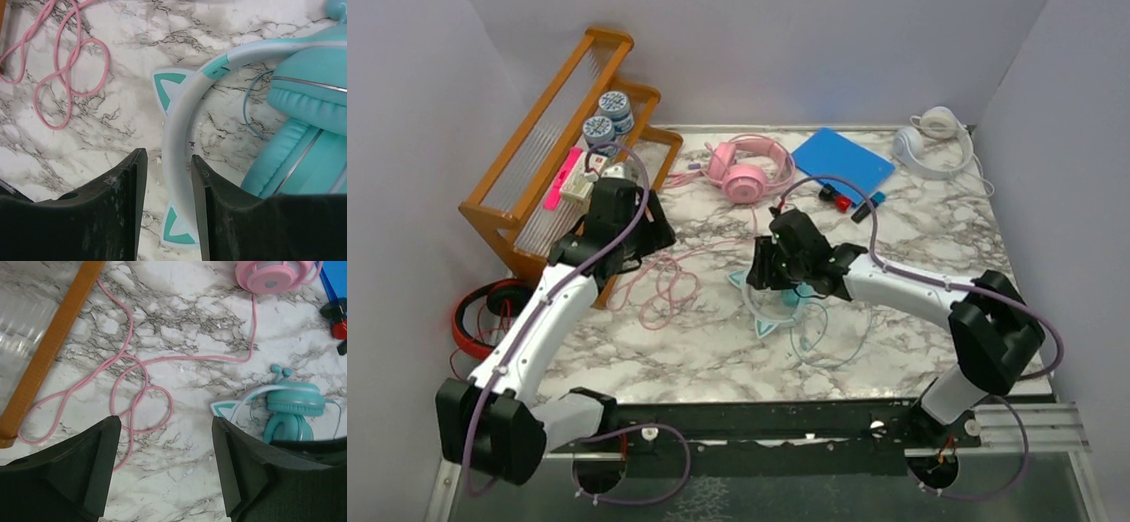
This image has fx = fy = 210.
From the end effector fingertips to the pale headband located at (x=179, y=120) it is 5.8 cm.
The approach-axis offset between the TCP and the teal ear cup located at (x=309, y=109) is 0.6 cm.
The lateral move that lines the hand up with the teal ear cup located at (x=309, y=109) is 8.3 cm right.
